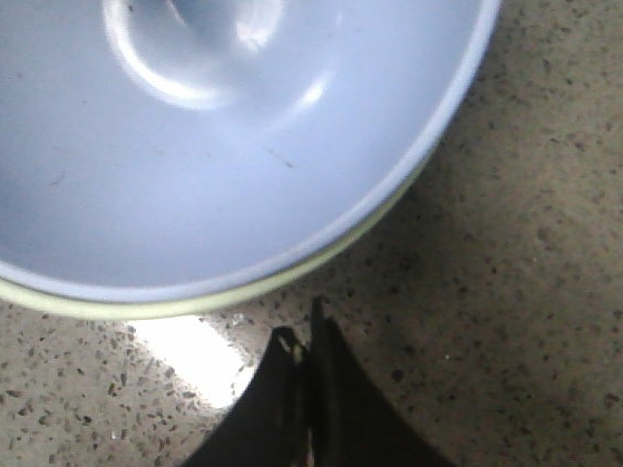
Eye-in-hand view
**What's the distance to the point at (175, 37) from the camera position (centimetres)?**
15.3

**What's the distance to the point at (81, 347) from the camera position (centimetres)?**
15.5

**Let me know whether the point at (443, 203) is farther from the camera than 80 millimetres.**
yes

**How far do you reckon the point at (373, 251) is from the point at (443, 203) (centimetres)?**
2.5

